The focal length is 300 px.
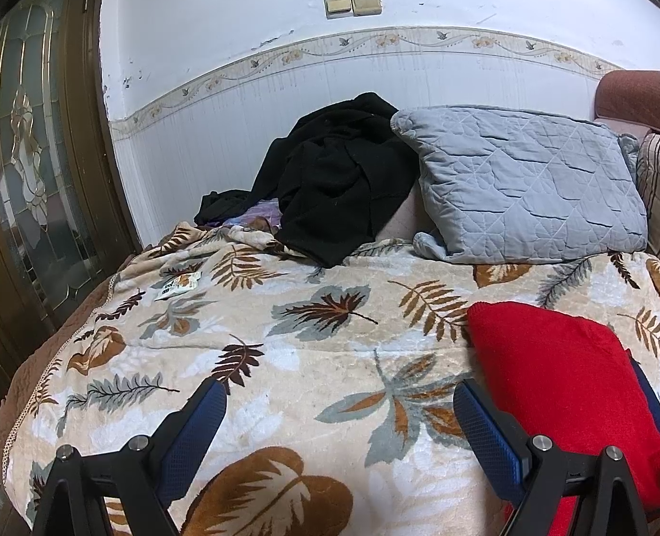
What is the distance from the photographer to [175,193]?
3.541 ft

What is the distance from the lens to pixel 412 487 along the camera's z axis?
18.2 centimetres

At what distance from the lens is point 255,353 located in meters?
0.357

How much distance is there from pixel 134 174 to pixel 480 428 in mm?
1416

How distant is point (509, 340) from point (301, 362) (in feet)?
0.764

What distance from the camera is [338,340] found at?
0.362 m

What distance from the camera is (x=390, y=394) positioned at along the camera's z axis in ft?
0.914

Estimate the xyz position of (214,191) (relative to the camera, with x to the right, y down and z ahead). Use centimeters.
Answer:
(-42.6, -29.1, 100.9)

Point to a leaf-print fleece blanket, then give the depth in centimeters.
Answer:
(291, 344), 36.5 centimeters

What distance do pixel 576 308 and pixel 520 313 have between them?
0.536ft

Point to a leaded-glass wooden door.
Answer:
(28, 161)

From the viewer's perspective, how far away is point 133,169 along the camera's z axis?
1037 mm

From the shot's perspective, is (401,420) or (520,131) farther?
(520,131)

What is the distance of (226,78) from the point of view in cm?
83.1

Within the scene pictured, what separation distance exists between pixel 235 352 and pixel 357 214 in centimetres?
36.6

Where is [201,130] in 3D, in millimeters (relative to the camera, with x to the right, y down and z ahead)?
(-477, -522, 938)

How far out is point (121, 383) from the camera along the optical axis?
0.316 meters

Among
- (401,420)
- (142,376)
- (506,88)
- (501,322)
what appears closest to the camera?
(401,420)

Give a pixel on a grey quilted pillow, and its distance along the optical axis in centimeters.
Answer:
(525, 186), 44.1 centimeters

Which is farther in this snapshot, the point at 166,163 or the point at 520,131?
the point at 166,163
